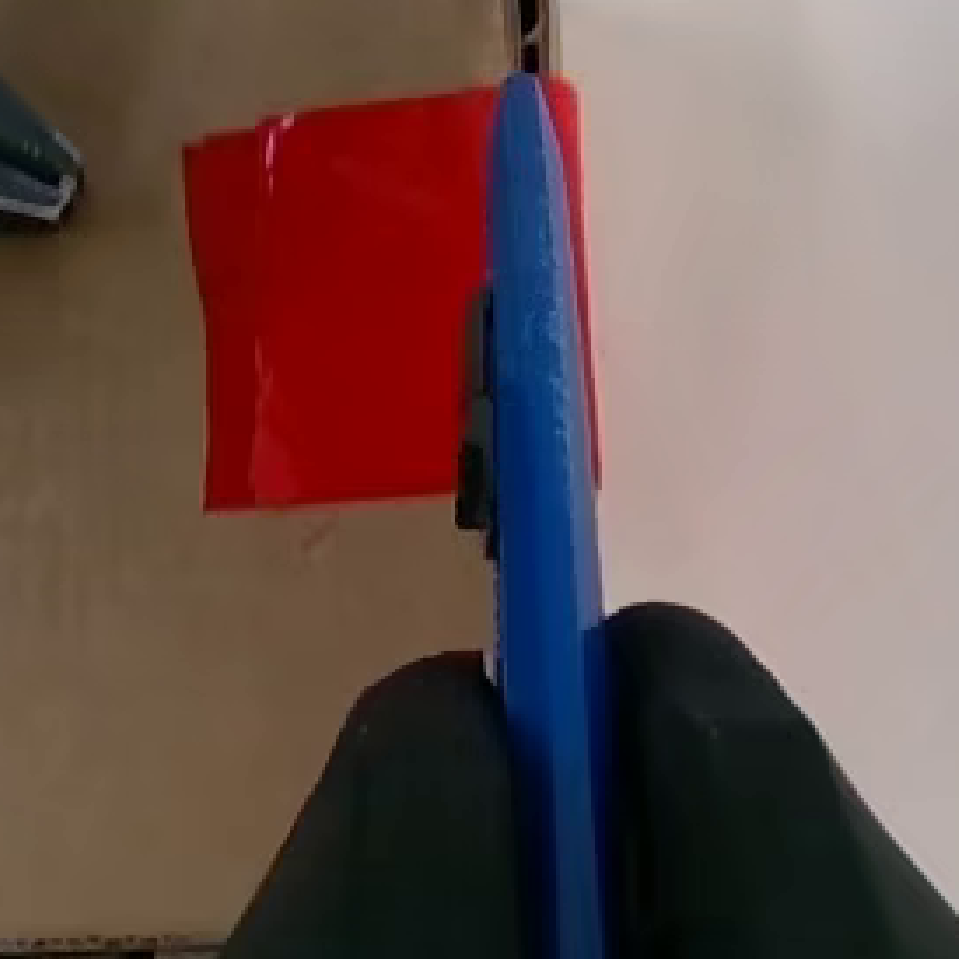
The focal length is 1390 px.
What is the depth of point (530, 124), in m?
0.110
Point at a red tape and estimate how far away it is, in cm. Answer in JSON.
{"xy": [341, 215], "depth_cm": 14.1}
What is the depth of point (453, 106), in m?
0.140
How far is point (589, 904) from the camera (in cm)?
6.8
